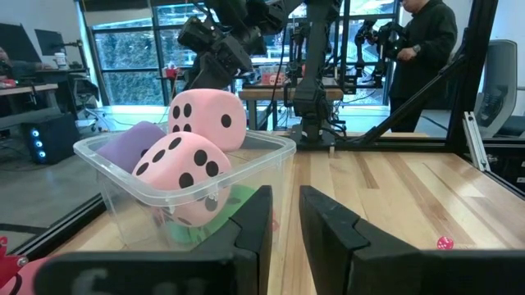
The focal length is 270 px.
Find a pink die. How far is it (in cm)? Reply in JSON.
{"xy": [207, 110], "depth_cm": 31.7}
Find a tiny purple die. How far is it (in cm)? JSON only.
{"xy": [125, 150], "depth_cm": 31.8}
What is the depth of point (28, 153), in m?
3.151
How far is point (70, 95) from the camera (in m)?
3.638
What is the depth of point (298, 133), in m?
0.780
